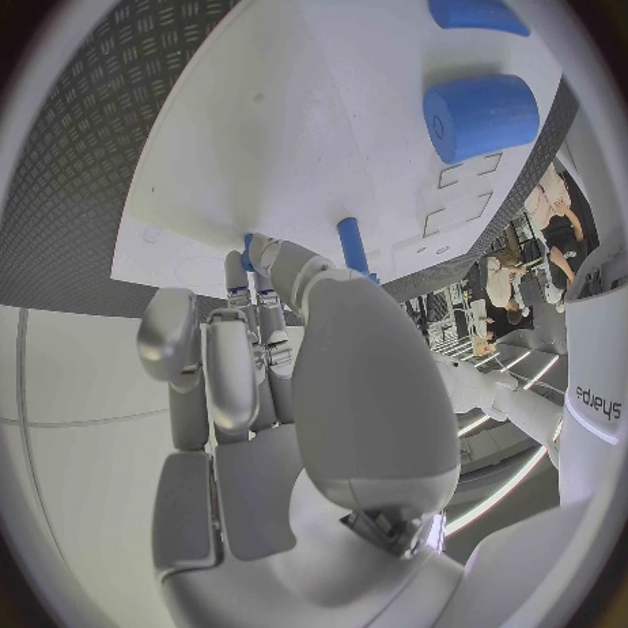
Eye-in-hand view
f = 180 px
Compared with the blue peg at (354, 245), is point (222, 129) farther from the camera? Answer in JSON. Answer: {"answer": false}
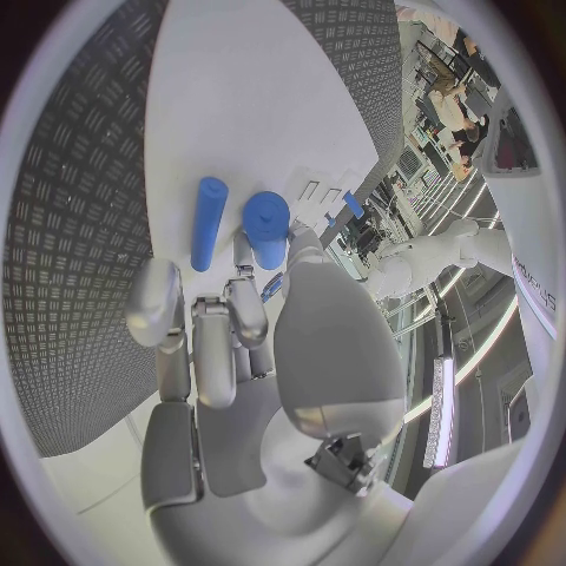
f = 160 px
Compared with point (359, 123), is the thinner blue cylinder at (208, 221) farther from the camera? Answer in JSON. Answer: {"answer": false}
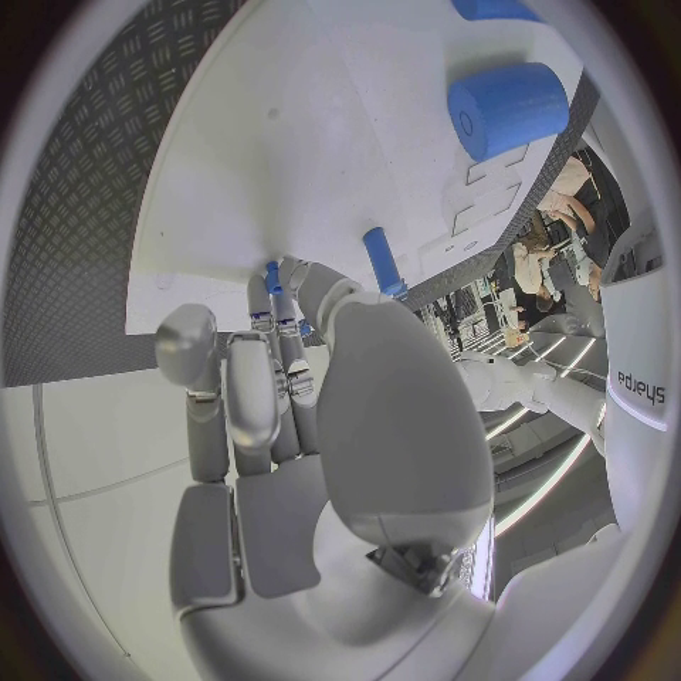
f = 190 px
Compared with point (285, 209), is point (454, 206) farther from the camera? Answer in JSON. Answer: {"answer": true}
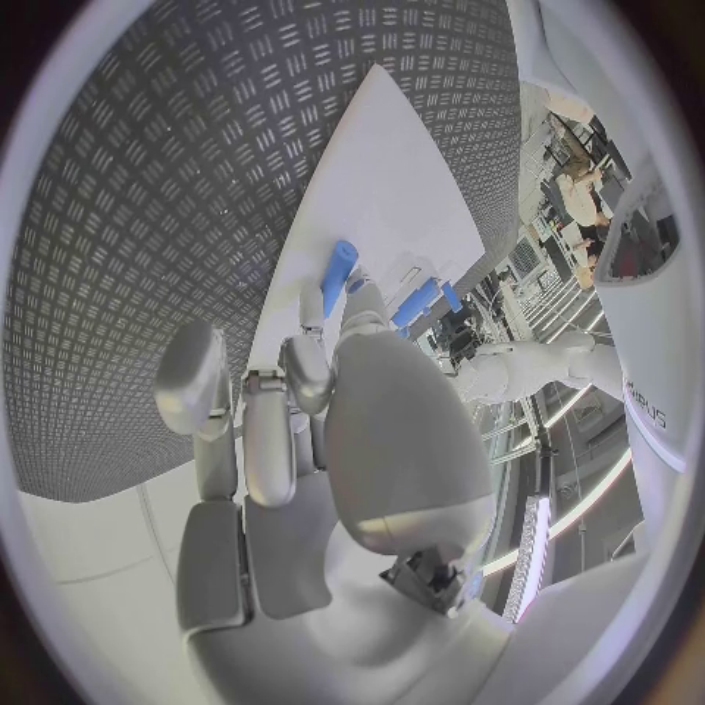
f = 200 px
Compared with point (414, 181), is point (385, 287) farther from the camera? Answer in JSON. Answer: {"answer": true}
